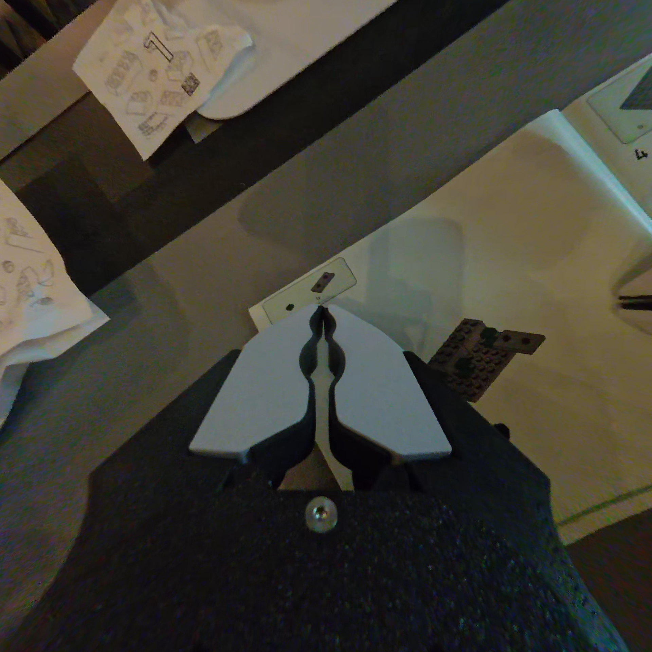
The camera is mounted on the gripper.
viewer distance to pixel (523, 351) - 14 cm.
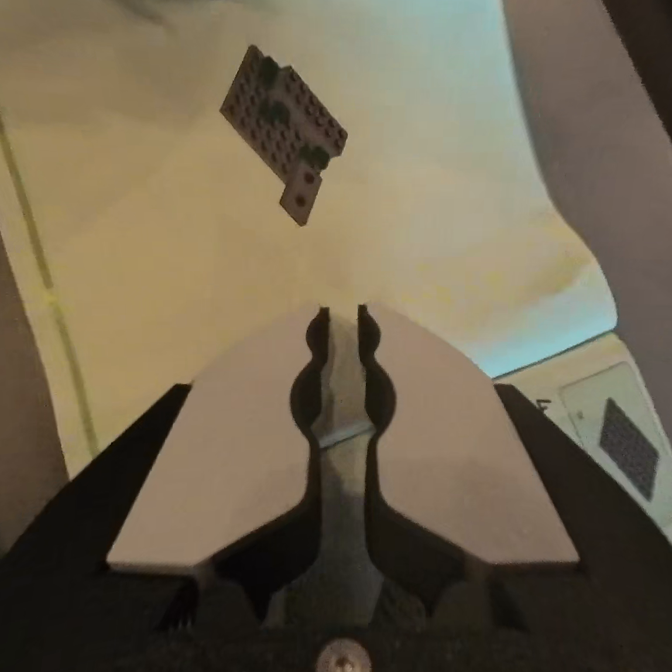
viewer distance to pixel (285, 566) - 7 cm.
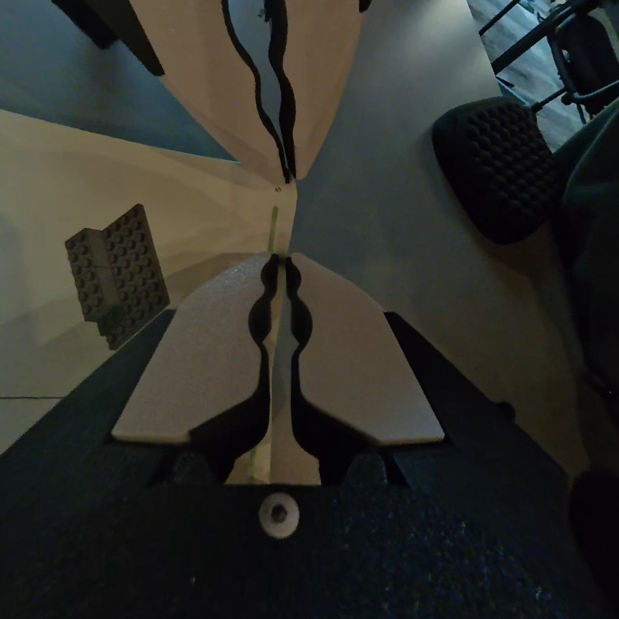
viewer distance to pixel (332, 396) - 7 cm.
